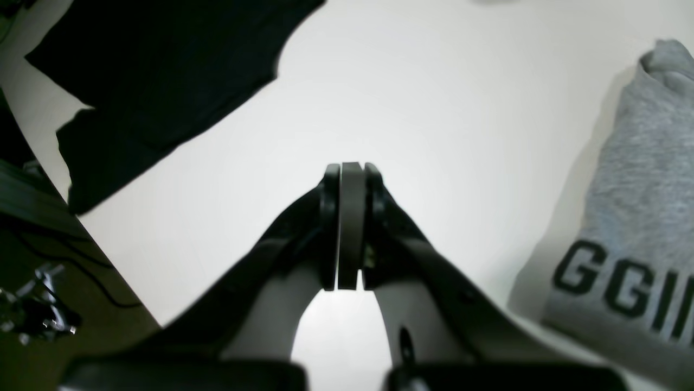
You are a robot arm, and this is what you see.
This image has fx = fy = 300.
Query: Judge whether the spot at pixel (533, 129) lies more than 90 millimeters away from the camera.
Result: Yes.
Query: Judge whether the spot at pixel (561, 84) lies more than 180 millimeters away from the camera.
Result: Yes.
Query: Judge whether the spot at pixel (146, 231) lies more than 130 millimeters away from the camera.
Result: Yes.
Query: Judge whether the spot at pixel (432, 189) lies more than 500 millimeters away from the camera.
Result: No.
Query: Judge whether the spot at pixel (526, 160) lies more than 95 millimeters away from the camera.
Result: Yes.
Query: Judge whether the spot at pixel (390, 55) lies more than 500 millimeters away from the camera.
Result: No.
